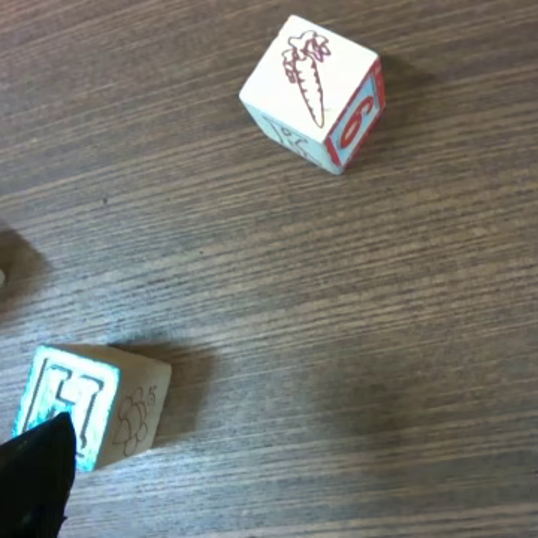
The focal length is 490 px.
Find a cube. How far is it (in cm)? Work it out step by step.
Position in the image: (102, 383)
Opposite edges: (25, 389), (156, 425)
Apparent span = √((156 − 25)² + (425 − 389)²) = 136 px
Real span ≈ 4.1 cm
Distance from the camera = focal length × real span ÷ apparent span = 490 × 4.1 ÷ 136 = 14.8 cm
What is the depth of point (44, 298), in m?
0.182
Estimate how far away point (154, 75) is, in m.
0.188
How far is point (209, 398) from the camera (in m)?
0.162
